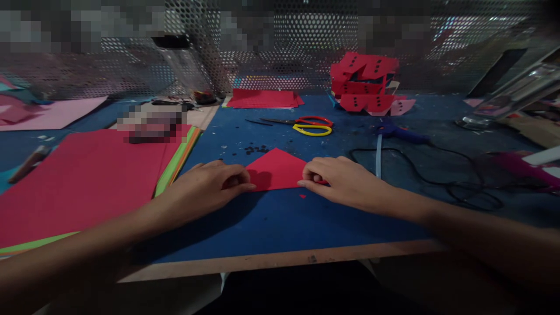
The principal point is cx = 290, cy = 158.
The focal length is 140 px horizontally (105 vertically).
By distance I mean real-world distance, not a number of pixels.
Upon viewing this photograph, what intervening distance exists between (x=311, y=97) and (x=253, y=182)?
459 millimetres

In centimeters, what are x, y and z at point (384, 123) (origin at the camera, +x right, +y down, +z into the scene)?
(23.8, -11.8, 34.7)

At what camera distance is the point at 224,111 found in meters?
0.42

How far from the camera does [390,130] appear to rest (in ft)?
1.06

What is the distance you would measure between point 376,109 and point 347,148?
0.660ft

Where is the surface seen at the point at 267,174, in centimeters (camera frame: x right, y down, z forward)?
(-4.3, 3.9, 25.4)

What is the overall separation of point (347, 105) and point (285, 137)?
0.726ft

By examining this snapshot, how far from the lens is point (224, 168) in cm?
19.0

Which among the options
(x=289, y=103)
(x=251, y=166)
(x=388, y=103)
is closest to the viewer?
(x=251, y=166)

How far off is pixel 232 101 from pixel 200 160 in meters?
0.32

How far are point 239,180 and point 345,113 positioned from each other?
1.311 feet

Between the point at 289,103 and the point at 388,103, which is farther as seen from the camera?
the point at 289,103

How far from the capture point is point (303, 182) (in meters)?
0.22

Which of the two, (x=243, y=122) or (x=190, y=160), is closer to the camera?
(x=190, y=160)

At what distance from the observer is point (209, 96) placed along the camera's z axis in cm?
43.9

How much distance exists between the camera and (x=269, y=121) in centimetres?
37.7

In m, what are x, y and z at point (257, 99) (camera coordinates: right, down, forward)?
(-0.114, -0.266, 0.467)

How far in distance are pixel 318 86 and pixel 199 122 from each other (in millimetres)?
487

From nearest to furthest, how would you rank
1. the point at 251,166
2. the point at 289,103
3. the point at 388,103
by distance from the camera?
the point at 251,166
the point at 388,103
the point at 289,103

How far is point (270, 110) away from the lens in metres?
0.43

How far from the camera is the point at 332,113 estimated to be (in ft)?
1.40

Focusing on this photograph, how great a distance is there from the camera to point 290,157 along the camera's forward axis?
0.935ft
